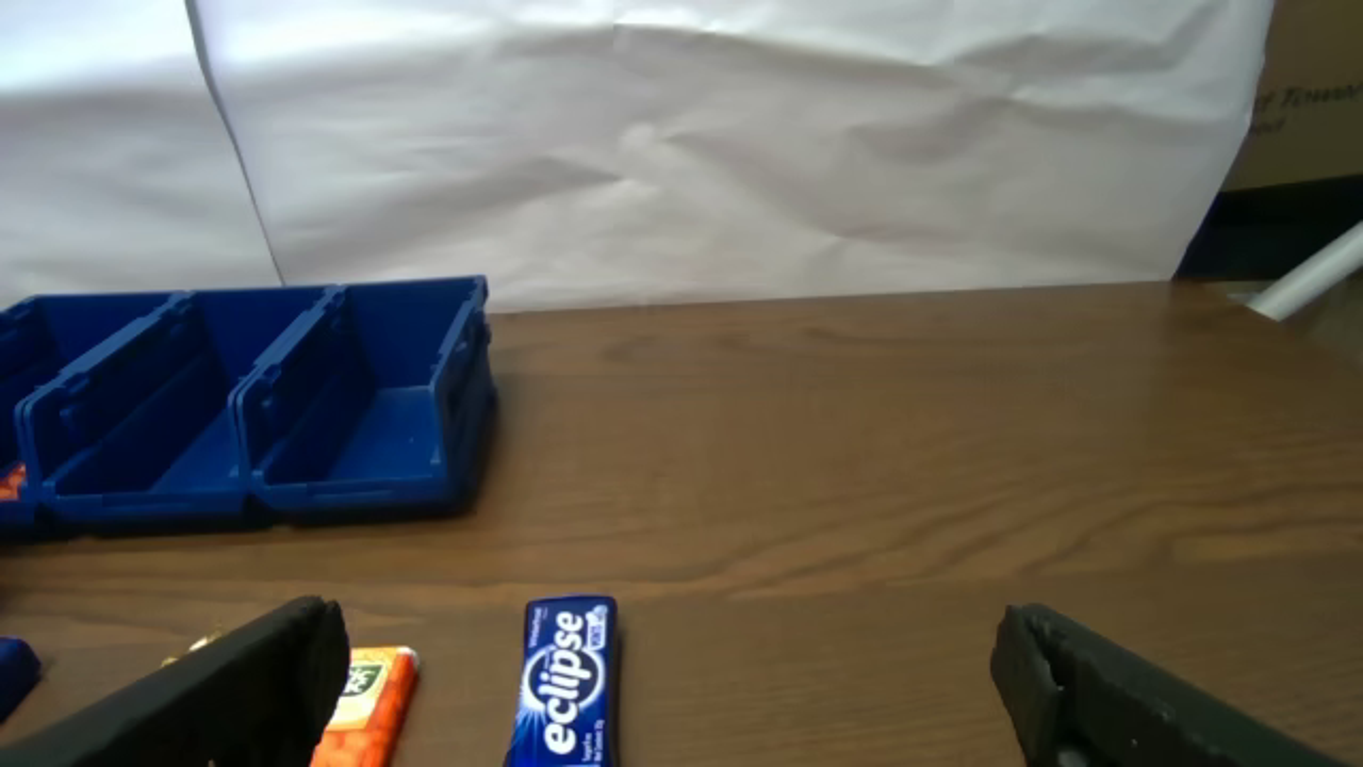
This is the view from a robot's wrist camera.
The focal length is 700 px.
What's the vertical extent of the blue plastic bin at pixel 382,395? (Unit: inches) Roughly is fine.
3
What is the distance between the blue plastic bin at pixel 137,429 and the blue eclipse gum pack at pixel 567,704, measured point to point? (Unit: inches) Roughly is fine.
13
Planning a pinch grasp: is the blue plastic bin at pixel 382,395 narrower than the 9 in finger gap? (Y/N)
Y.
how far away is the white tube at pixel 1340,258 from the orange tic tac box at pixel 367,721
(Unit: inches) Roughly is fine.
37
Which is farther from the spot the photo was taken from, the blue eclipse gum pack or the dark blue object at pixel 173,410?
dark blue object
